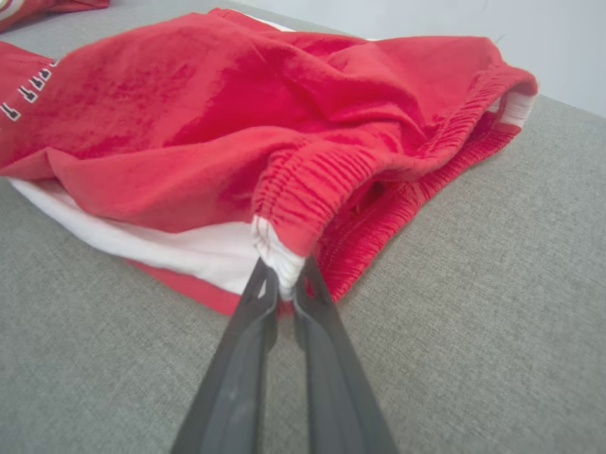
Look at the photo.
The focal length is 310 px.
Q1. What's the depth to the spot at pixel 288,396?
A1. around 0.107m

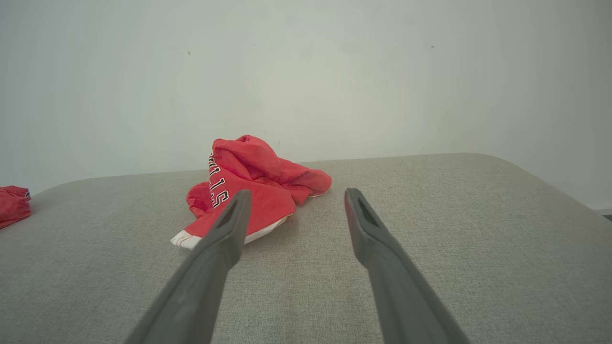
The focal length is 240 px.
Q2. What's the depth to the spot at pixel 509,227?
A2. around 0.260m

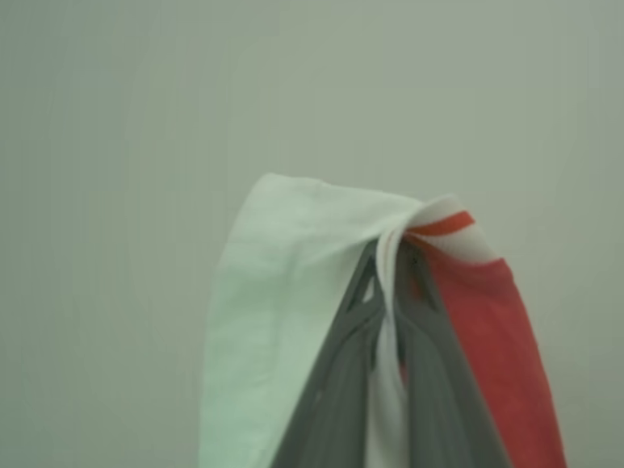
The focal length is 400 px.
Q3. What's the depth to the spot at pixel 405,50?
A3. around 0.315m

